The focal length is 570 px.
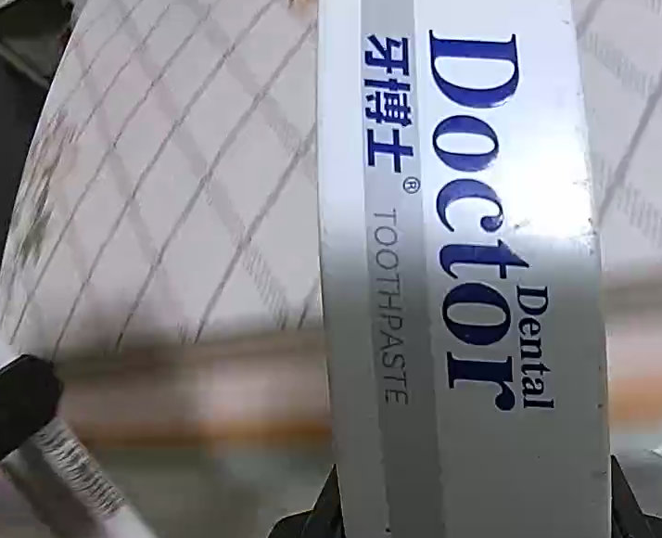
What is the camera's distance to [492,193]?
83 millimetres

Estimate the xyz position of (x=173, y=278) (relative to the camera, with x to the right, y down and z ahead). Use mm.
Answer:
(-93, 4, 329)

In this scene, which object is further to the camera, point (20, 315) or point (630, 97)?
point (20, 315)

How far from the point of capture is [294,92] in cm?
34.3

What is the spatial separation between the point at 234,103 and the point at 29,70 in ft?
2.994

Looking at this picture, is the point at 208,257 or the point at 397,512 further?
the point at 208,257

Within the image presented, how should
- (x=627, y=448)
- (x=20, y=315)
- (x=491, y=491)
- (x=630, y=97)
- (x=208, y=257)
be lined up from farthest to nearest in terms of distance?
(x=20, y=315), (x=208, y=257), (x=630, y=97), (x=627, y=448), (x=491, y=491)

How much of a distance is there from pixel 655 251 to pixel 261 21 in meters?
0.304

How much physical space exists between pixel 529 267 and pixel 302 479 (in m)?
0.207

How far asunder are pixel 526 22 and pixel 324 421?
0.213m

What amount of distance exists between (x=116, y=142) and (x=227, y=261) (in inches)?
6.38

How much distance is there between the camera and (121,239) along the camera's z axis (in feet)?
1.182

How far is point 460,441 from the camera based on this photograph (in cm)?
8.1

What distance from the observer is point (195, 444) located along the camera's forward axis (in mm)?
288

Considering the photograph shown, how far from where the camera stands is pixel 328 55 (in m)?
0.088

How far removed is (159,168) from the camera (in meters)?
0.369

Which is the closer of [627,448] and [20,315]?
[627,448]

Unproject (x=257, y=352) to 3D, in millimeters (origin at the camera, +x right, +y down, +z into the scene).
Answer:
(-38, 41, 289)

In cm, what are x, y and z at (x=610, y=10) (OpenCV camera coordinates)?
(15.1, -15.5, 27.8)

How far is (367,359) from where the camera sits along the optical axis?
8.5 centimetres

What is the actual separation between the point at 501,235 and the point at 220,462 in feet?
0.775

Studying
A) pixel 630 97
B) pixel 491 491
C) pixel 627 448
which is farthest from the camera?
pixel 630 97

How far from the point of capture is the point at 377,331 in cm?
8.5
